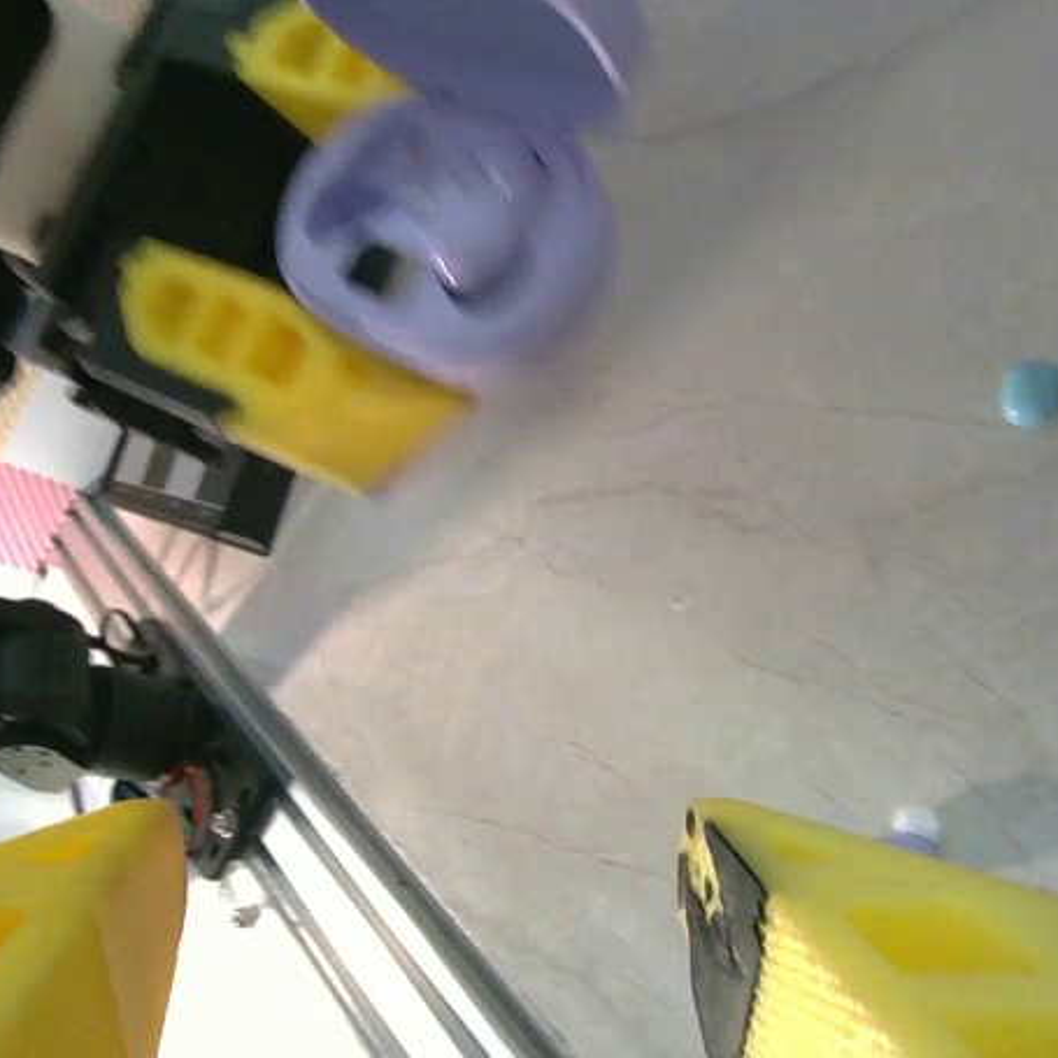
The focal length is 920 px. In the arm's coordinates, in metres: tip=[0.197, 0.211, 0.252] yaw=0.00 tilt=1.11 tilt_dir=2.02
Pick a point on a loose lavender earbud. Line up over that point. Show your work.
Loose lavender earbud: pixel (914, 826)
Spot straight below the gripper: (1004, 925)
Gap right in the picture ≈ -0.015 m
Gap up in the picture ≈ 0.027 m
Picture right, in the arm's axes = (cos(yaw), sin(yaw)) = (cos(0.00), sin(0.00)) = (1.000, 0.000)
Picture up, in the arm's axes = (-sin(yaw), cos(yaw)) = (0.000, 1.000)
Move = gap right × picture right + gap up × picture up = -0.015 × (1.000, 0.000) + 0.027 × (0.000, 1.000) = (-0.015, 0.027) m
New position = tip + move = (0.197, 0.211) + (-0.015, 0.027) = (0.182, 0.238) m
Length of the move = √((-0.015)² + 0.027²) = 0.031 m
Already lined up (within 0.02 m)? 0.031 ≥ 0.02, so no
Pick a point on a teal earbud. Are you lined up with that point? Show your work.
Teal earbud: pixel (1031, 394)
Spot straight below the gripper: (1004, 925)
Gap right in the picture ≈ 0.051 m
Gap up in the picture ≈ 0.147 m
Picture right, in the arm's axes = (cos(yaw), sin(yaw)) = (cos(0.00), sin(0.00)) = (1.000, 0.000)
Picture up, in the arm's axes = (-sin(yaw), cos(yaw)) = (0.000, 1.000)
Move = gap right × picture right + gap up × picture up = 0.051 × (1.000, 0.000) + 0.147 × (0.000, 1.000) = (0.051, 0.147) m
New position = tip + move = (0.197, 0.211) + (0.051, 0.147) = (0.248, 0.358) m
Length of the move = √(0.051² + 0.147²) = 0.156 m
Lined up (within 0.02 m)? 0.156 ≥ 0.02, so no
